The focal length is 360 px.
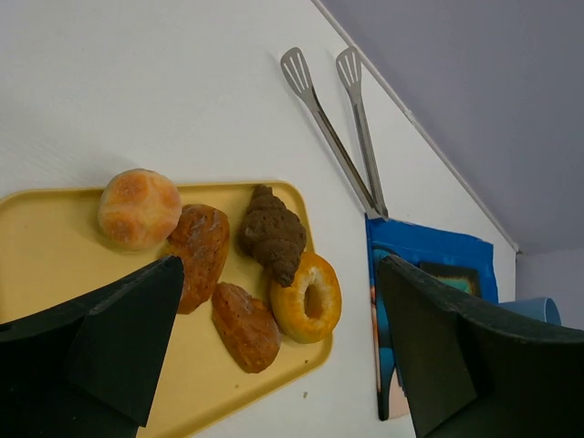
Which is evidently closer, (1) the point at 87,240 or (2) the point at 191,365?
(1) the point at 87,240

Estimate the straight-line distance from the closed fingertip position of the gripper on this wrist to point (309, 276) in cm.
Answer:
23.7

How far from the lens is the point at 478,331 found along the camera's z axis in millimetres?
71

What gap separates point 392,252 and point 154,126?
0.38 meters

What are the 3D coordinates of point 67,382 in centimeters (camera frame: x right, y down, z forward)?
(-4.9, 3.4, 7.6)

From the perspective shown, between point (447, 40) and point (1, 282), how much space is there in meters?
0.66

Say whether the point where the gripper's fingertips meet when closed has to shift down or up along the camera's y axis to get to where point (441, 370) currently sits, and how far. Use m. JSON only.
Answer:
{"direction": "down", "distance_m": 0.021}

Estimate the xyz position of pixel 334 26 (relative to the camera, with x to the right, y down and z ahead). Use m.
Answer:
(0.066, -0.329, 0.588)

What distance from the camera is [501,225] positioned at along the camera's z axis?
88.7 centimetres

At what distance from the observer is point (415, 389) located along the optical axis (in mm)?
109

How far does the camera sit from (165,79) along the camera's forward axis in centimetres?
35.7

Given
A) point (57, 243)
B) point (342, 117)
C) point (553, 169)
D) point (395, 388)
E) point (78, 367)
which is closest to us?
point (78, 367)

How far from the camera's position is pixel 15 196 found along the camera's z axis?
0.25 metres

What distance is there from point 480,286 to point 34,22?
763 mm

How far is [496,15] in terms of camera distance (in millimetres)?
525

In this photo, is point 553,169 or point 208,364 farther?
point 553,169

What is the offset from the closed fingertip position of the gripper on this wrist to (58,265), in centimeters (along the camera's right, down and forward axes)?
(-17.2, 1.5, 11.7)

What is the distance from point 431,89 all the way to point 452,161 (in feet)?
0.60

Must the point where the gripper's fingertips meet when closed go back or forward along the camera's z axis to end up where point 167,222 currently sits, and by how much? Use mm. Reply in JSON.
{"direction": "forward", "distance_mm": 143}

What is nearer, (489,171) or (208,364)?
(208,364)

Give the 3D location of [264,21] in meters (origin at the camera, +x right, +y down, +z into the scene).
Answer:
(-0.041, -0.271, 0.474)

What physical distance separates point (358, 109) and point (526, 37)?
0.27 metres

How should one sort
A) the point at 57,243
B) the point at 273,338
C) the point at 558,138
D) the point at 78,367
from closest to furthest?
the point at 78,367 < the point at 57,243 < the point at 273,338 < the point at 558,138

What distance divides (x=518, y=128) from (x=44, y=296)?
2.498 ft

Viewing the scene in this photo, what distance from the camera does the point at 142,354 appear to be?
0.11m

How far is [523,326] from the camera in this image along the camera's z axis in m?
0.07

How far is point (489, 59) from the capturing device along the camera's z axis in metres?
0.58
